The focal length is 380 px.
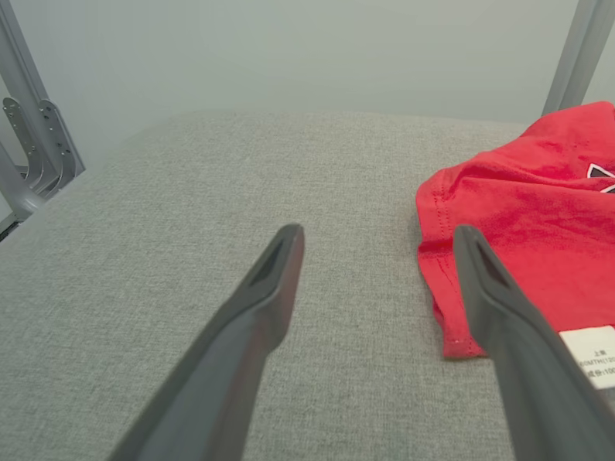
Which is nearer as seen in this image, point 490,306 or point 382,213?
point 490,306

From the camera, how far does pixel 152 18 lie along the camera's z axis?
0.68 meters

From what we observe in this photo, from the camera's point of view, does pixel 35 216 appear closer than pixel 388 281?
No

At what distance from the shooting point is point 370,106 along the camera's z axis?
0.71 metres

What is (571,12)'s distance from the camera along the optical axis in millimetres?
549

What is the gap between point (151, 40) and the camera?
2.308 ft

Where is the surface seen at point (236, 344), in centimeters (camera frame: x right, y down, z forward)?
(-1.3, 2.2, 7.5)

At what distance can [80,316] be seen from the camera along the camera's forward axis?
0.22 m

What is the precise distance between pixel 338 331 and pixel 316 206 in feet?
0.35

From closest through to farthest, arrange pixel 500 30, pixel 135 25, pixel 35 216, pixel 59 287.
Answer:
pixel 59 287, pixel 35 216, pixel 500 30, pixel 135 25

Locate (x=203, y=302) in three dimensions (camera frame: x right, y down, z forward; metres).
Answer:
(-0.057, 0.040, 0.220)

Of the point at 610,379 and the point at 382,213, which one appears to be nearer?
the point at 610,379

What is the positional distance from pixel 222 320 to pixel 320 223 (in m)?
0.19

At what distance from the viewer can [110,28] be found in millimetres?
700

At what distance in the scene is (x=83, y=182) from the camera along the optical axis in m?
0.35

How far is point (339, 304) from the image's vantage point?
209 millimetres

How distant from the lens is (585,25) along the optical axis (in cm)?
55.6

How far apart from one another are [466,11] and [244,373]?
0.70m

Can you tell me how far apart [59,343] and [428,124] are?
35.8 centimetres

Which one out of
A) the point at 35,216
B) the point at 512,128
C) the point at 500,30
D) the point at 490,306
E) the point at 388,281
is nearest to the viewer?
the point at 490,306

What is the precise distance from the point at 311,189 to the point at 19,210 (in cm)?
72.1

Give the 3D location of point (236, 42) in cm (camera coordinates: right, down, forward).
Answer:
(-12.5, -33.5, 68.1)

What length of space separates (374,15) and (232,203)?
1.644 feet
